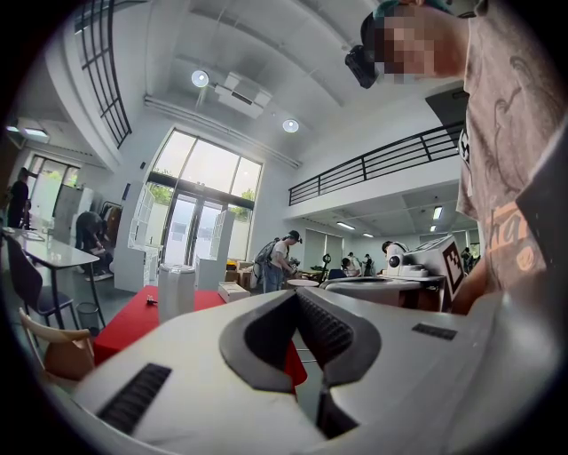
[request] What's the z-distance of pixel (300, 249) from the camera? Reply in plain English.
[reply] Pixel (300, 249) lies at roughly 4949mm from the camera.
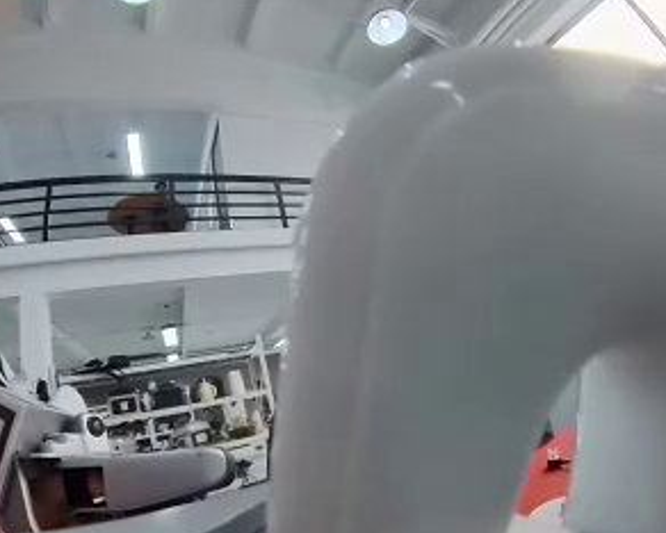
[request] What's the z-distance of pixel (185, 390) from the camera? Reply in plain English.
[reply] Pixel (185, 390) lies at roughly 2575mm from the camera.
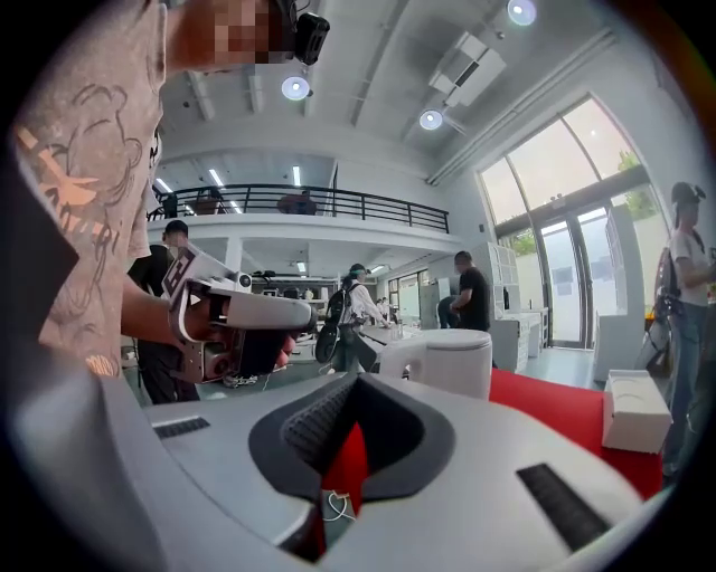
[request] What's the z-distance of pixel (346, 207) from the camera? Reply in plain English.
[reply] Pixel (346, 207) lies at roughly 3216mm from the camera.
